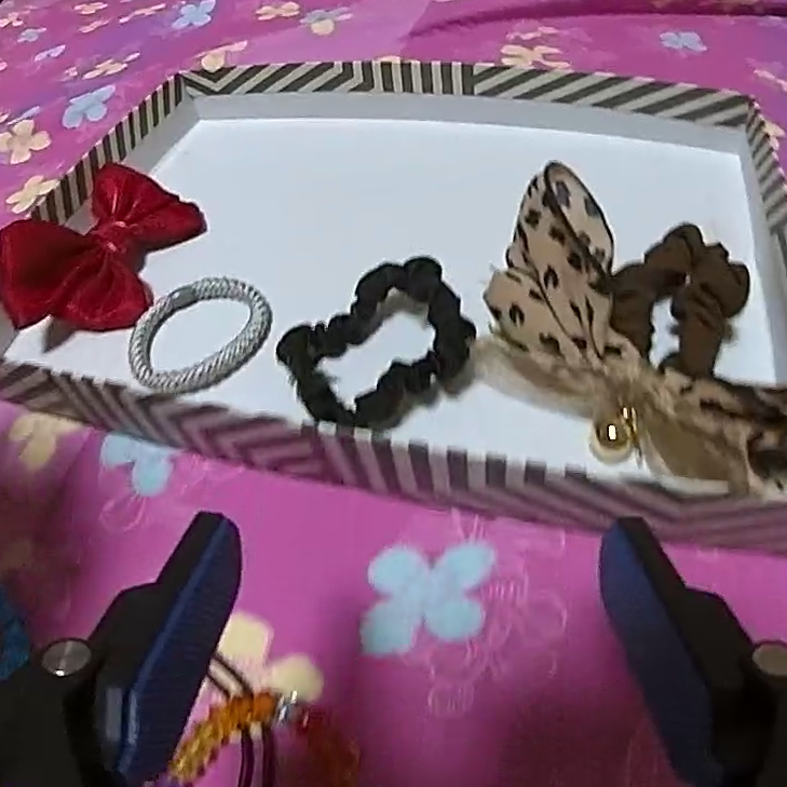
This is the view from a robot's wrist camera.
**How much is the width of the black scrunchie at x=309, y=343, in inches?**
My estimate is 2.5 in.

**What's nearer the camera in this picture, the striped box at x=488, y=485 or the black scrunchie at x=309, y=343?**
It's the striped box.

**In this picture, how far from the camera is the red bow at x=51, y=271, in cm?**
It's 25.4 cm away.

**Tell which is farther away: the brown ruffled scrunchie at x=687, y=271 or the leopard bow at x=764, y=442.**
The brown ruffled scrunchie sits farther back.

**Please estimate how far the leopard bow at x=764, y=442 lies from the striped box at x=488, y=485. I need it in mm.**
I get 78 mm.

